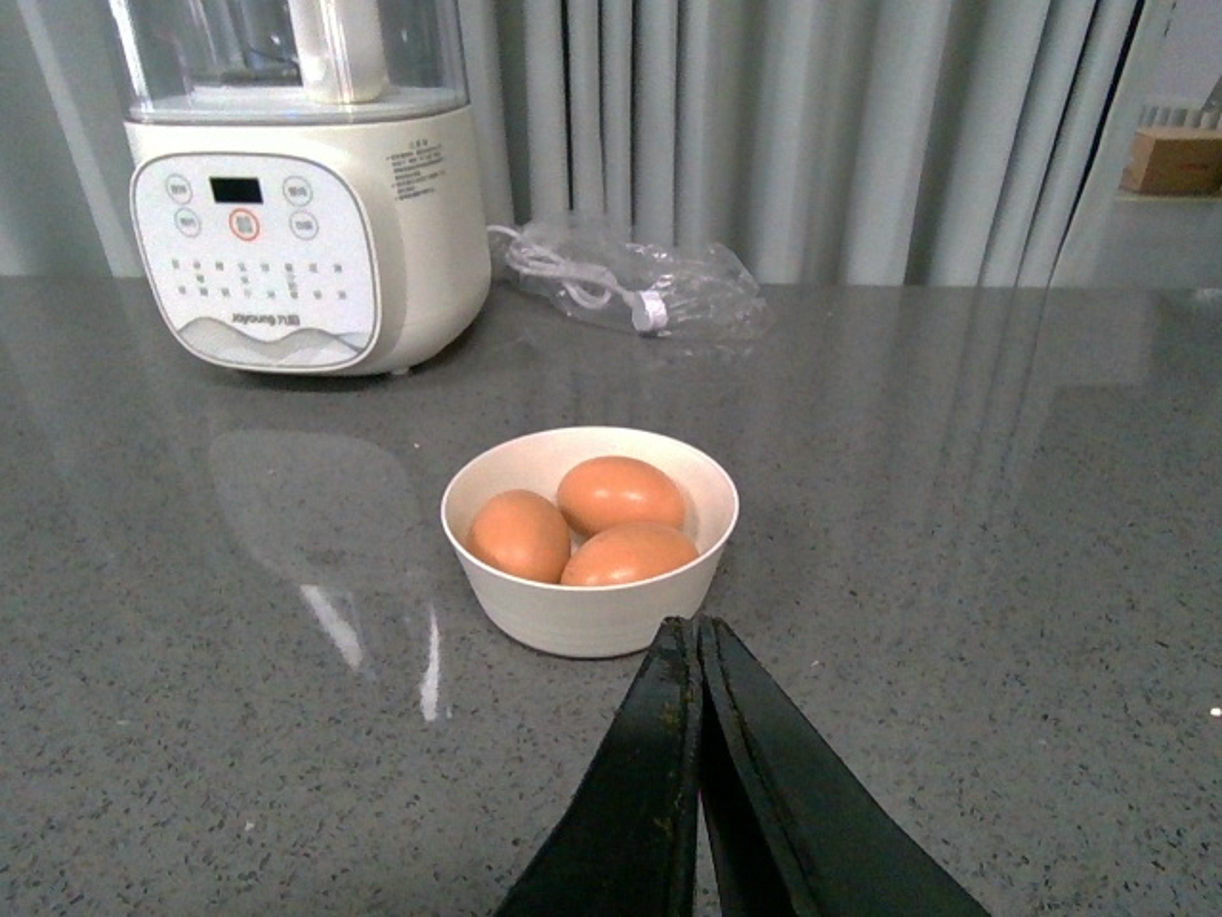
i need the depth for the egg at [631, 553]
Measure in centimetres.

28.2 cm.

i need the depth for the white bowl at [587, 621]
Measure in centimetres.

27.2 cm.

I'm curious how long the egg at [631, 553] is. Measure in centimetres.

4.9 cm.

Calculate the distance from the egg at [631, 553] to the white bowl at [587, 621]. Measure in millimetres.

30 mm.

